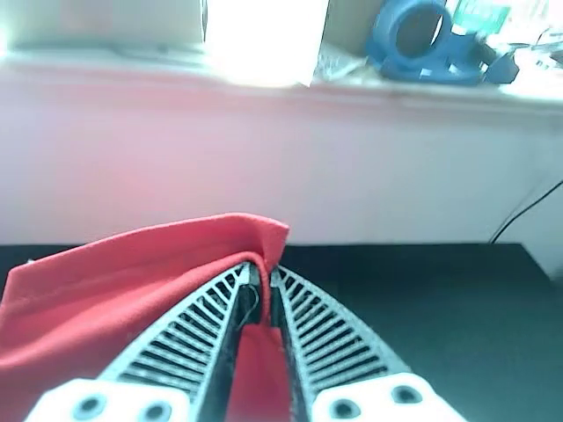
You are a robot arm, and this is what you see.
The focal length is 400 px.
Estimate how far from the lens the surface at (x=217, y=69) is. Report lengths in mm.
Around 409 mm.
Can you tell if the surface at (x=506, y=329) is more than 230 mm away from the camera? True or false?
true
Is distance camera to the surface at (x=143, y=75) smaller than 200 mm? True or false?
false
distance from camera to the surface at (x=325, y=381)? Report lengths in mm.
Roughly 84 mm from the viewpoint.
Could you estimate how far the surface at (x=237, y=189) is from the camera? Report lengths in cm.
I'd estimate 51.9 cm.
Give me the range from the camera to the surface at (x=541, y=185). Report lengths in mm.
The surface at (x=541, y=185) sits about 573 mm away.
